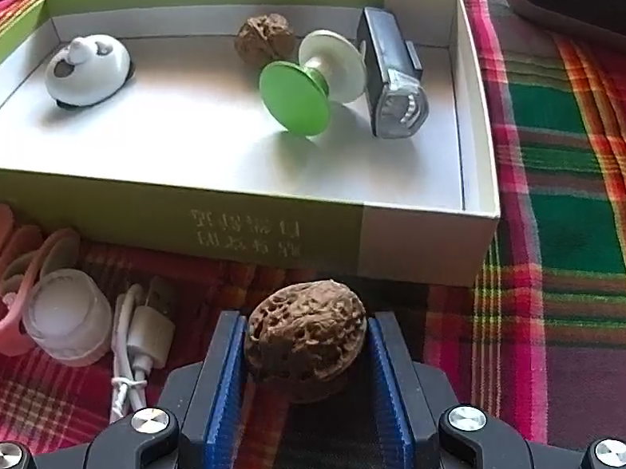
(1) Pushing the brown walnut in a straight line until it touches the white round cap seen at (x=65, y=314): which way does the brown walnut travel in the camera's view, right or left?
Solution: left
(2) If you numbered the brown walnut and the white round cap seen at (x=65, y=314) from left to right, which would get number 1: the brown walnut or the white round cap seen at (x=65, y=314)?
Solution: the white round cap
